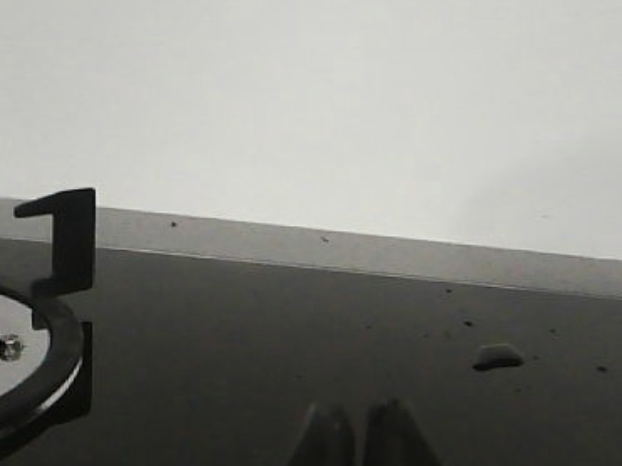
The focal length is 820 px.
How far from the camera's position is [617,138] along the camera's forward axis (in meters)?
0.550

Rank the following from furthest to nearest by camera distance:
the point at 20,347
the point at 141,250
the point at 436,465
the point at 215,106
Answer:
the point at 215,106 → the point at 141,250 → the point at 20,347 → the point at 436,465

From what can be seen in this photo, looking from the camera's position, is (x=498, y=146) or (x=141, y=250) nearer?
(x=141, y=250)

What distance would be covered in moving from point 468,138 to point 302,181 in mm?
117

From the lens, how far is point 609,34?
529 millimetres

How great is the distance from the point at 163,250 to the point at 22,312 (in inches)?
5.14

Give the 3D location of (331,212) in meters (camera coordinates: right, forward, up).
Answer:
(0.014, 0.573, 0.015)

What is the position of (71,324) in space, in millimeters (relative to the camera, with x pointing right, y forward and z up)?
(-107, 379, -41)

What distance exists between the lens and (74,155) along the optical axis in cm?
56.4

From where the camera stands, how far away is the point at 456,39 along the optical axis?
532 millimetres

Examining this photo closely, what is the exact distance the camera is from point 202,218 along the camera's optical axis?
57.6 cm

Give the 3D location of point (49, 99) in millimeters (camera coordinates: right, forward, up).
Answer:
(-170, 552, 87)

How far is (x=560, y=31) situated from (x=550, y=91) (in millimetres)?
39

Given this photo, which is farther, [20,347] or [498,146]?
[498,146]

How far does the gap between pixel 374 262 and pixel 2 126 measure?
260mm

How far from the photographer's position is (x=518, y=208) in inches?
22.37

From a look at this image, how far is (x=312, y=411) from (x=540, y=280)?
234 mm

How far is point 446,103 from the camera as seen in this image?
1.791 ft

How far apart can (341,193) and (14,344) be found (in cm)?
26.8

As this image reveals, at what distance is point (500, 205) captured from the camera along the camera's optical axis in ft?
1.863

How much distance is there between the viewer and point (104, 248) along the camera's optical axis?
1.648 ft

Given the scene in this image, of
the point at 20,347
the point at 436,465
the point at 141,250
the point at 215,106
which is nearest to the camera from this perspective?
the point at 436,465
